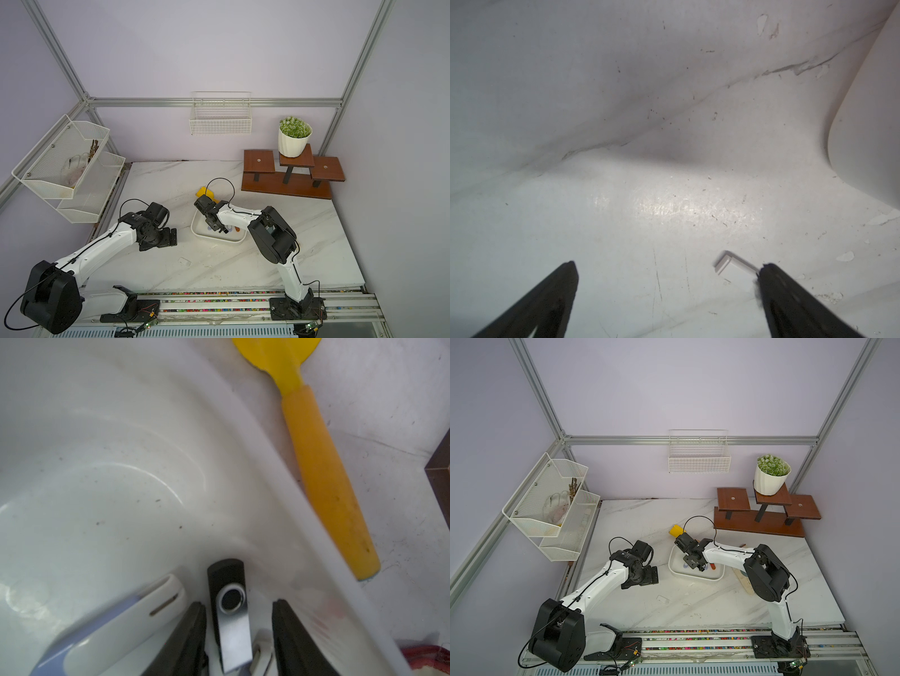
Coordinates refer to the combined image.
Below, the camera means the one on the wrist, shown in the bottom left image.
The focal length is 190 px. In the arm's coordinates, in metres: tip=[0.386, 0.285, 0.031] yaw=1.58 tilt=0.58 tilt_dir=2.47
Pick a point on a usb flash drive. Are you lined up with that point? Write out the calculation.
Usb flash drive: at (229, 610)
Spot straight below the gripper: (237, 609)
Error right in the image ≈ -0.004 m
Error up in the image ≈ 0.000 m
Image right, in the arm's axes = (cos(yaw), sin(yaw)) = (cos(1.58), sin(1.58)) = (-0.009, 1.000)
Image up, in the arm's axes = (-sin(yaw), cos(yaw)) = (-1.000, -0.009)
Move = error right × image right + error up × image up = -0.004 × (-0.009, 1.000) + 0.000 × (-1.000, -0.009) = (0.000, -0.004) m
Target = tip + move = (0.386, 0.285) + (0.000, -0.004) = (0.386, 0.281) m
Length of the move = √(0.000² + (-0.004)²) = 0.004 m
Lined up (within 0.02 m)? 0.004 < 0.02, so yes
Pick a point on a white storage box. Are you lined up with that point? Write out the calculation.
White storage box: at (117, 454)
Spot straight below the gripper: (237, 609)
Error right in the image ≈ -0.053 m
Error up in the image ≈ 0.069 m
Image right, in the arm's axes = (cos(yaw), sin(yaw)) = (cos(1.58), sin(1.58)) = (-0.009, 1.000)
Image up, in the arm's axes = (-sin(yaw), cos(yaw)) = (-1.000, -0.009)
Move = error right × image right + error up × image up = -0.053 × (-0.009, 1.000) + 0.069 × (-1.000, -0.009) = (-0.069, -0.054) m
Target = tip + move = (0.386, 0.285) + (-0.069, -0.054) = (0.317, 0.231) m
Length of the move = √((-0.069)² + (-0.054)²) = 0.088 m
Lined up (within 0.02 m)? 0.088 ≥ 0.02, so no
